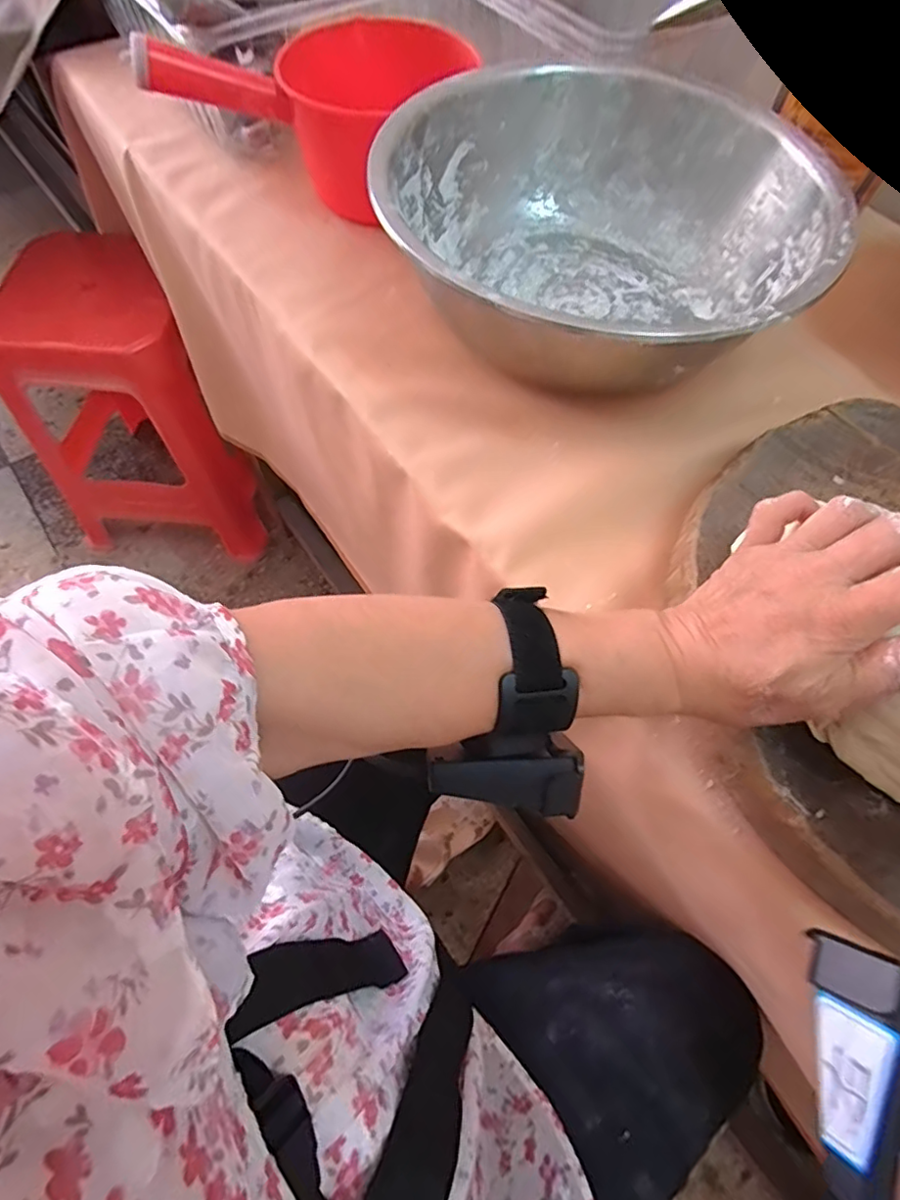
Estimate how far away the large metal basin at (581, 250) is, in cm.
46.2
